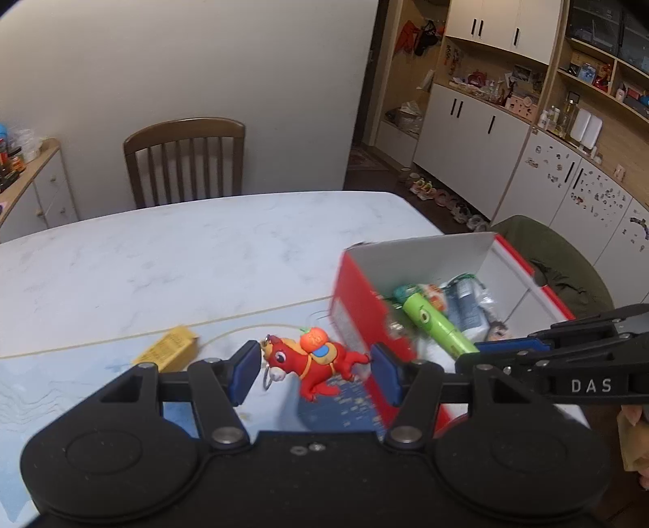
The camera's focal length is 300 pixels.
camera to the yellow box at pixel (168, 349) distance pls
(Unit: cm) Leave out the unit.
29.1
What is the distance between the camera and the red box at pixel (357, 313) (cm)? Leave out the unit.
31.9
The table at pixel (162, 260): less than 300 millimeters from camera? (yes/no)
No
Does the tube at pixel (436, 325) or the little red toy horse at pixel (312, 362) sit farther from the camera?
tube
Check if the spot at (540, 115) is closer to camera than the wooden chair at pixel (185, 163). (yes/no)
No
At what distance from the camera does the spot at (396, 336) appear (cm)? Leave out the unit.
25.9
